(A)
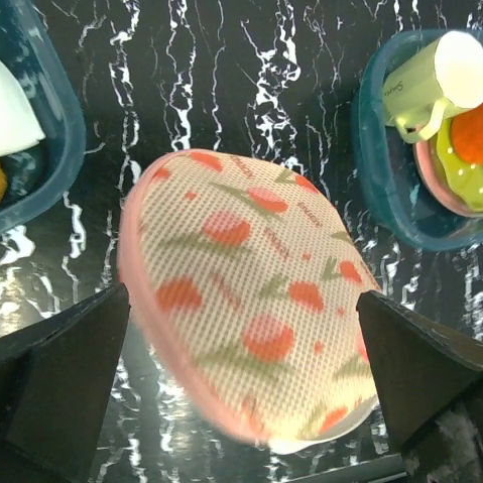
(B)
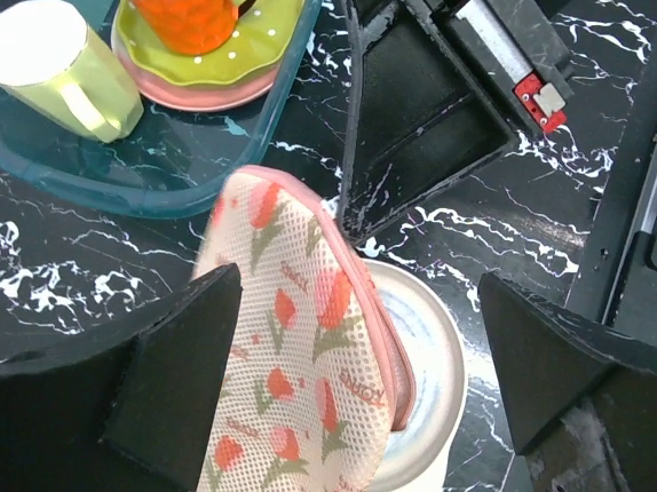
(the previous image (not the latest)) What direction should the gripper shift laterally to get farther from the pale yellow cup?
Left.
